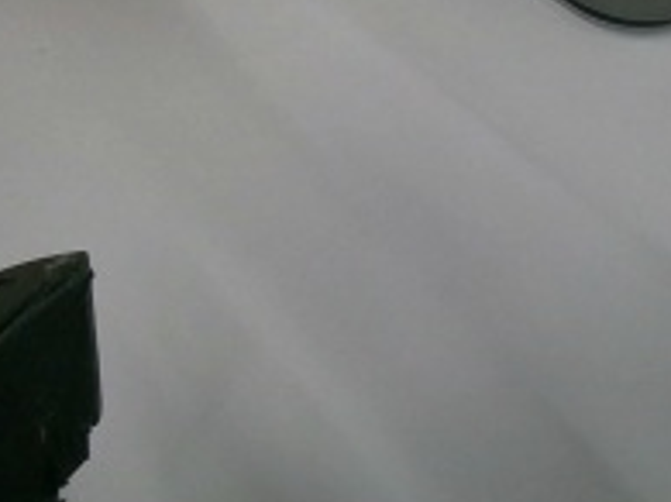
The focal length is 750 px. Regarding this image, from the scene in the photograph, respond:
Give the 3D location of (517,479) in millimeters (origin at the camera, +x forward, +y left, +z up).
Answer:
(121, -30, -37)

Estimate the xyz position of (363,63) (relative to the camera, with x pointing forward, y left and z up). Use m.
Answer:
(0.171, -0.007, 0.043)

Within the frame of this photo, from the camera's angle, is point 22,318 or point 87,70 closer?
point 22,318

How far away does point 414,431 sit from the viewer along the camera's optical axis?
127 mm

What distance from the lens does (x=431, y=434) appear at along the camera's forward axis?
0.413 feet

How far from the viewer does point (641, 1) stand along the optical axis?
177 mm

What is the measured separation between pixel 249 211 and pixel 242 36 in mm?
51

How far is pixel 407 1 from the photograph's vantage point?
182 mm

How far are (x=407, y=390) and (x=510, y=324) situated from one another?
0.023 m

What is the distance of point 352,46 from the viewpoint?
175 millimetres

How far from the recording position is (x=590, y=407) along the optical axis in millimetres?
127

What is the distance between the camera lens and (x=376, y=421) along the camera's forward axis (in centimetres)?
12.8

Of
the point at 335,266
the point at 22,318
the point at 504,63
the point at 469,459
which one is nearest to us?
the point at 22,318

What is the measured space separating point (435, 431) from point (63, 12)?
0.136 metres

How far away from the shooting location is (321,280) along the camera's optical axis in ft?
0.469

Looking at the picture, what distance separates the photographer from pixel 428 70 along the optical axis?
0.170 m

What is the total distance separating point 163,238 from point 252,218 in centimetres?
1.8

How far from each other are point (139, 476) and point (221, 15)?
4.35 inches

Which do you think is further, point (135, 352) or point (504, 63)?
point (504, 63)

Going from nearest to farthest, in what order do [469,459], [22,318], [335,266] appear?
[22,318] → [469,459] → [335,266]

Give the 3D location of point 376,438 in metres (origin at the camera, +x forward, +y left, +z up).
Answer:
(0.126, -0.007, -0.031)

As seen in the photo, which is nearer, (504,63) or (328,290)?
(328,290)

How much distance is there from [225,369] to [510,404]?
0.050m
